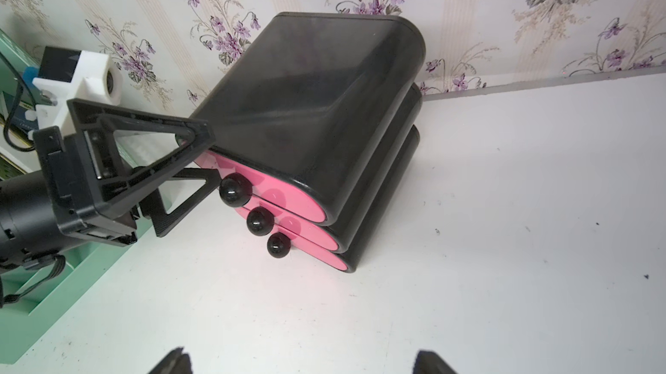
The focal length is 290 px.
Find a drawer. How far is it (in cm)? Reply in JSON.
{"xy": [319, 117], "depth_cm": 23.8}
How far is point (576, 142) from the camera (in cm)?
35.2
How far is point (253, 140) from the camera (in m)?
0.246
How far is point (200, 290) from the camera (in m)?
0.404
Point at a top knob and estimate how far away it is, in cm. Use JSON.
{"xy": [233, 190], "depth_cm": 25.2}
